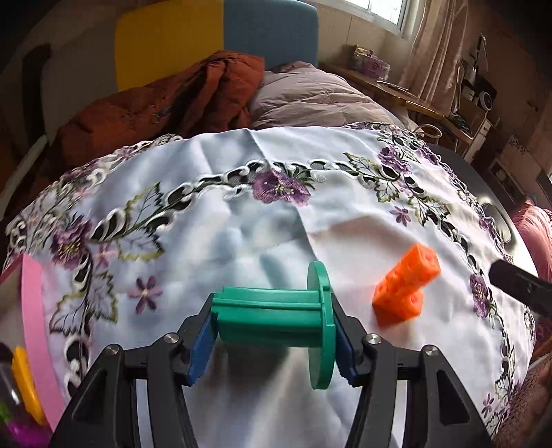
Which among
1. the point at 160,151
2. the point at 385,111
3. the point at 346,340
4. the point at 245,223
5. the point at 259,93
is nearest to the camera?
the point at 346,340

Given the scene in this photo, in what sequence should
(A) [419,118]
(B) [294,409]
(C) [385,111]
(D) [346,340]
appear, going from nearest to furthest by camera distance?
(D) [346,340], (B) [294,409], (C) [385,111], (A) [419,118]

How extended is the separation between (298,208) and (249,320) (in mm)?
125

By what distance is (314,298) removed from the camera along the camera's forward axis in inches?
3.96

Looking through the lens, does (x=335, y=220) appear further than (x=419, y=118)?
No

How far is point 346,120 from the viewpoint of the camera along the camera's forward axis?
38.5 cm

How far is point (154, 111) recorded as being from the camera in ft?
1.153

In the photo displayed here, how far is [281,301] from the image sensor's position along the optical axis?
0.325ft

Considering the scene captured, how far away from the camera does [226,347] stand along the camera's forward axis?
120 millimetres

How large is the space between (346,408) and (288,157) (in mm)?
252

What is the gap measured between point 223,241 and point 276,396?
0.119m

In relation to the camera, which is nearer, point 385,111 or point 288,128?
point 288,128

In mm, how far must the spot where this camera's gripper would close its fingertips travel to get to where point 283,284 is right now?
21

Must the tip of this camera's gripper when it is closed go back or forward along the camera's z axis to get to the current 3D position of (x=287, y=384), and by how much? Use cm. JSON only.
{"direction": "back", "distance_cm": 2.1}

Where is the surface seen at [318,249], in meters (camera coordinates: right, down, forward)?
(0.038, 0.007, 0.169)

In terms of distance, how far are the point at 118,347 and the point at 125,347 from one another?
6.3 centimetres

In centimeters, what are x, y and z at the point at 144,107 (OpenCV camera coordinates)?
(-30.3, -31.7, 36.3)

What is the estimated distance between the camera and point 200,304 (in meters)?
0.133

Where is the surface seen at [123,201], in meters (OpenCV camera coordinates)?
(-0.149, -0.040, 0.173)

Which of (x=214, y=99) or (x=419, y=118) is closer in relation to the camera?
(x=214, y=99)

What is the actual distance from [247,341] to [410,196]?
10.33 inches

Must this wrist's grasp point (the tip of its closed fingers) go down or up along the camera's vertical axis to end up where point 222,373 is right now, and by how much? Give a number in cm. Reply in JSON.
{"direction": "down", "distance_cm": 4.7}

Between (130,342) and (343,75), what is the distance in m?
1.109

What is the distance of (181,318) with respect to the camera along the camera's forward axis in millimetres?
125

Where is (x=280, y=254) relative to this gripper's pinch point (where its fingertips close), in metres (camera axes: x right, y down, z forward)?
(0.007, -0.024, 0.032)

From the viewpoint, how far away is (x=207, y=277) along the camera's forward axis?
0.144 metres

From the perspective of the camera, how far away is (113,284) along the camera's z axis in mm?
125
